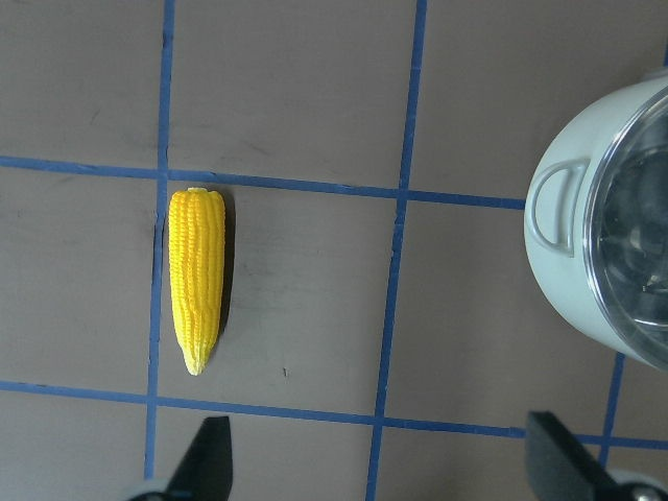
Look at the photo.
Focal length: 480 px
| sideways move to the lid (centimetres; count left as positive) | -24.4 |
| fingertip distance (the corn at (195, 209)) (centimetres) | 33.0 |
| the lid z distance from camera (centimetres) | 42.5 |
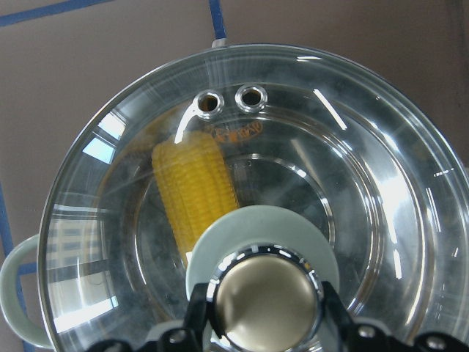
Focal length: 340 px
| sideways move to the lid (centimetres; use signs: + is left) | 1.7 |
| fingertip distance (the corn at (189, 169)) (centimetres) | 9.9 |
| the lid z distance from camera (centimetres) | 22.3 |
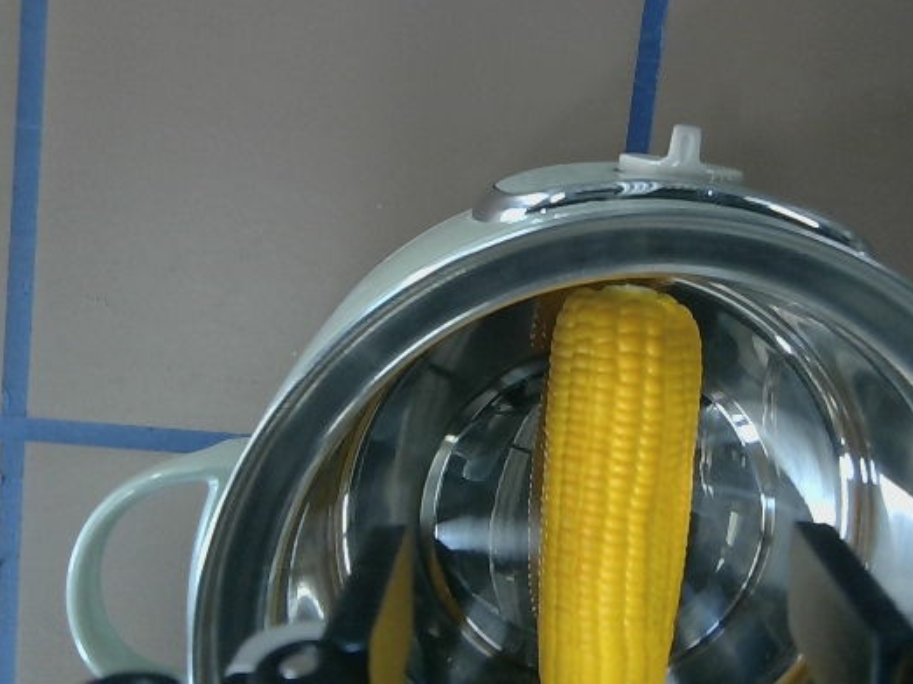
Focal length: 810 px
| sideways move to the pot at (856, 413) (centimetres; count left as positive) | -9.6 |
| fingertip distance (the corn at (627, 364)) (centimetres) | 9.1 |
| the pot z distance from camera (centimetres) | 27.2 |
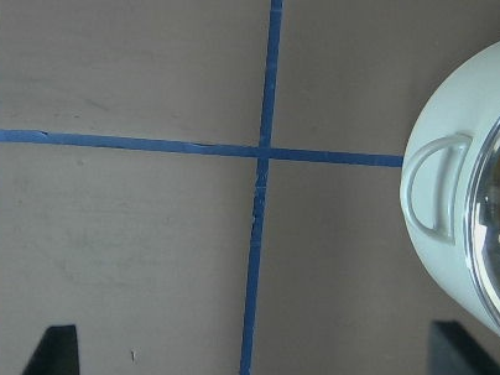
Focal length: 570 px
| sideways move to the pot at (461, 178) (centimetres; positive means left) | -15.4 |
| the pot z distance from camera (centimetres) | 37.1 |
